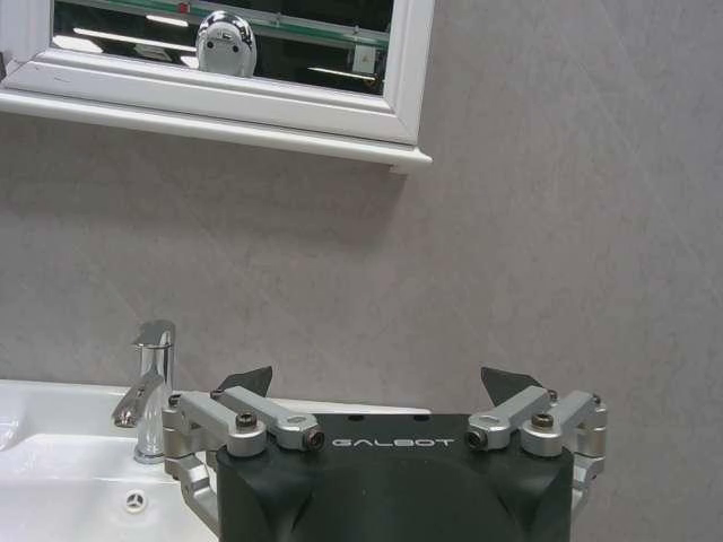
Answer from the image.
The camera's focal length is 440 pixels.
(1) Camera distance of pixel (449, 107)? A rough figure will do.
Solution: 653 mm
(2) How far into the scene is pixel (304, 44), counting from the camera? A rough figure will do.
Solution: 562 mm
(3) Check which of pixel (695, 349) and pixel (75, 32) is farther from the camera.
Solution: pixel (695, 349)
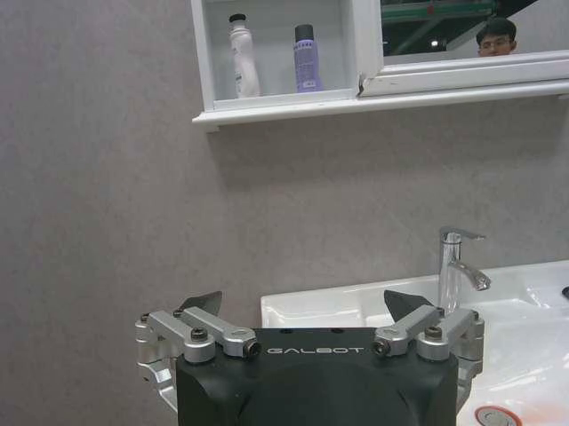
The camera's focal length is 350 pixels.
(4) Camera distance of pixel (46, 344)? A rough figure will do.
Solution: 788 mm
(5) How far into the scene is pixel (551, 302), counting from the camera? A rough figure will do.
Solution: 756 mm
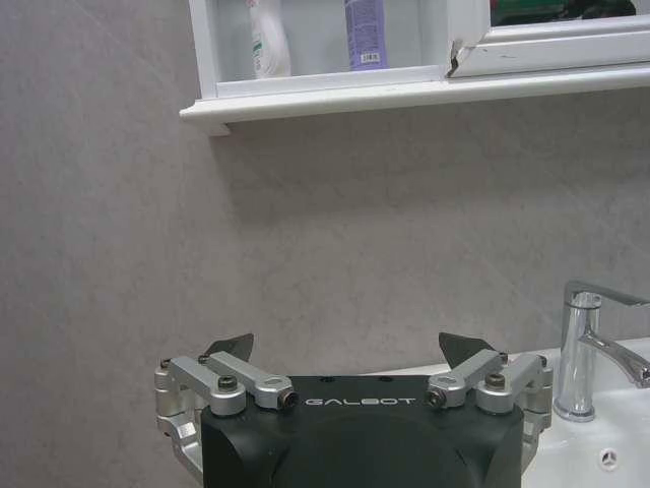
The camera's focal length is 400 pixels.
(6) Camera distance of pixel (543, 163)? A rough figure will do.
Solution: 582 mm
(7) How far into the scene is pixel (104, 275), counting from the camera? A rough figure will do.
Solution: 567 mm
